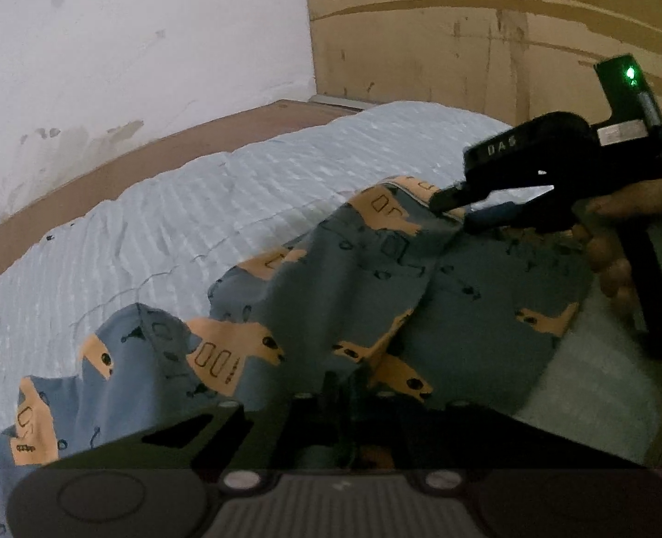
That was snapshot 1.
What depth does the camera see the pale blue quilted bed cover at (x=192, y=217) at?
around 37.2 centimetres
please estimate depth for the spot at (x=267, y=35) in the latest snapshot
around 116.4 centimetres
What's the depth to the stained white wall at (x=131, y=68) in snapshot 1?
around 95.2 centimetres
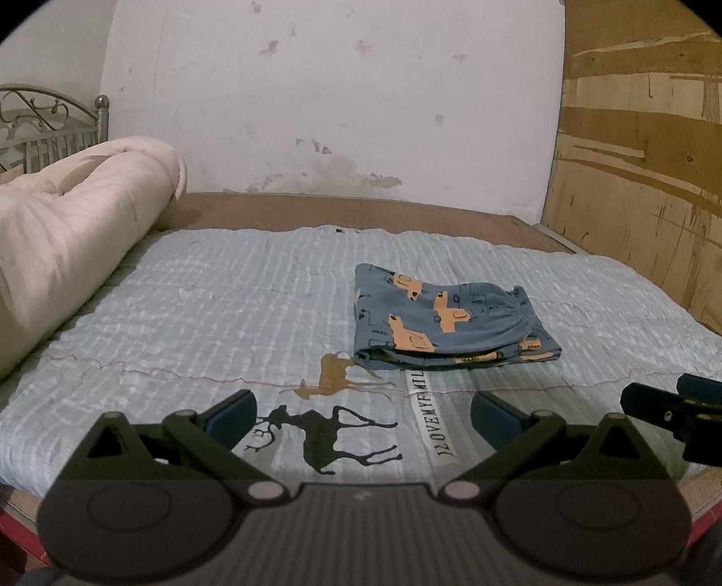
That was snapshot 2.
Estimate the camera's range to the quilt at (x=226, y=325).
around 36.6 centimetres
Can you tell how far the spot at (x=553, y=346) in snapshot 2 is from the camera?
around 34.5 centimetres
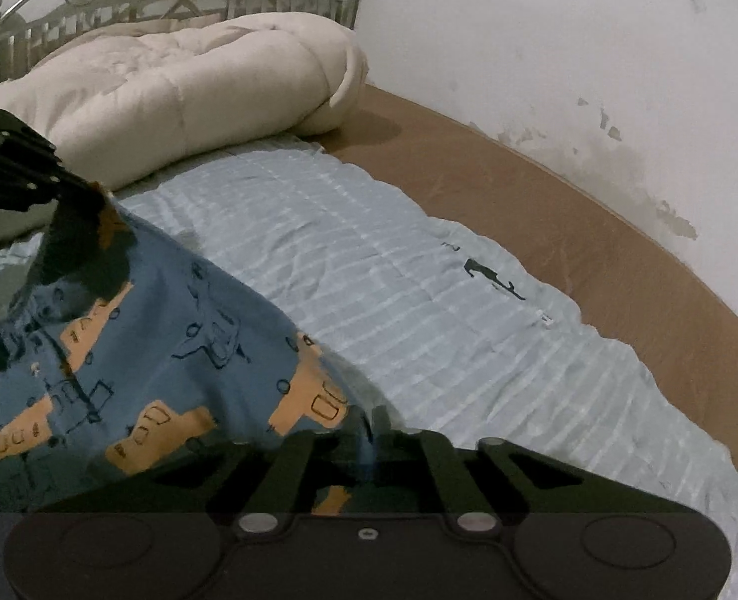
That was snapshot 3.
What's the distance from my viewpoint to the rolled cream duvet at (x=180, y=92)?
around 41.3 centimetres
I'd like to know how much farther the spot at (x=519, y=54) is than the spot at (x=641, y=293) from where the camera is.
around 36.6 centimetres
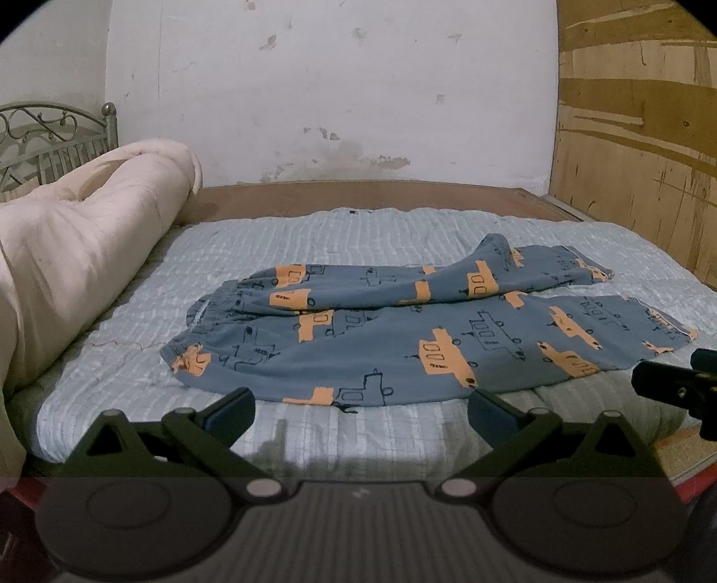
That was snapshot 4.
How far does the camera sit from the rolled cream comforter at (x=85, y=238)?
around 33.8 centimetres
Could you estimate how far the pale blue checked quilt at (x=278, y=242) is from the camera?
around 59.6 centimetres
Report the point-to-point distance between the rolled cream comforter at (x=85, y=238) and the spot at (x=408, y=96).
around 140.7 centimetres
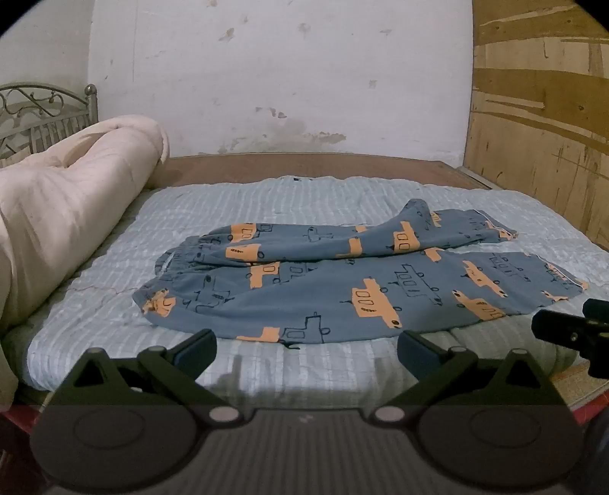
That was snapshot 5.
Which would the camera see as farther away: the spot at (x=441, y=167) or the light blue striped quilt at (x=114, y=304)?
the spot at (x=441, y=167)
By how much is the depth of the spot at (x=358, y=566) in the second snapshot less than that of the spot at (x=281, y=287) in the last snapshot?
28.2 centimetres
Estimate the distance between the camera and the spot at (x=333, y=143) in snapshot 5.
around 145.7 centimetres
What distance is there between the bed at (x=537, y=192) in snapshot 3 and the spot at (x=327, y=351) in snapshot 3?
around 73.2 centimetres
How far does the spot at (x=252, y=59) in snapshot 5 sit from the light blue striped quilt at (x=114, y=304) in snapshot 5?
around 144.9 centimetres
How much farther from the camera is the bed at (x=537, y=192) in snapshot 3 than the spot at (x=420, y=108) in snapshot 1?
15.5 centimetres
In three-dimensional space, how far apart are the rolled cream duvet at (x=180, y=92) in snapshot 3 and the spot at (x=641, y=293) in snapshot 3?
around 83.2 centimetres
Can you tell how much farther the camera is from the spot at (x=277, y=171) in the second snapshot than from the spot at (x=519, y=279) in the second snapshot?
around 84.4 centimetres
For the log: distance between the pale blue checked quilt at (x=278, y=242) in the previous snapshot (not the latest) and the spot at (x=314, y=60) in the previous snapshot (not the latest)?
around 115.5 centimetres
